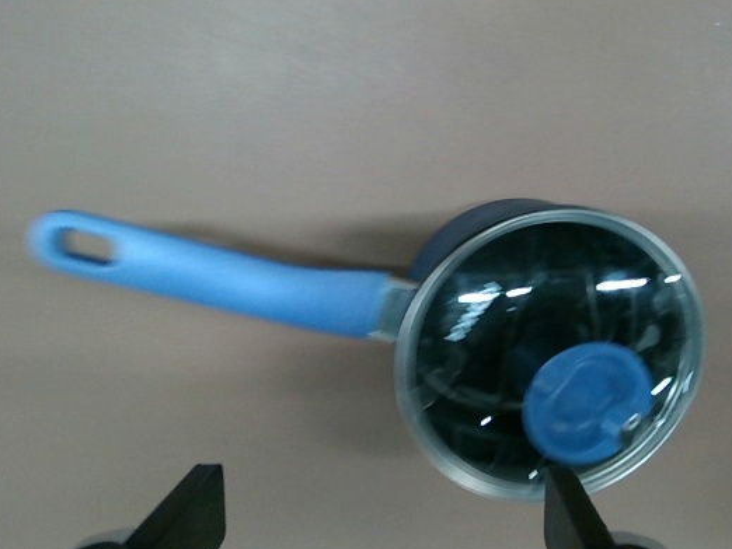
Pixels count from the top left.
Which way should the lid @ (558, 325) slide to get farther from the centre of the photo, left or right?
right
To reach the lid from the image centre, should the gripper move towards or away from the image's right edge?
towards
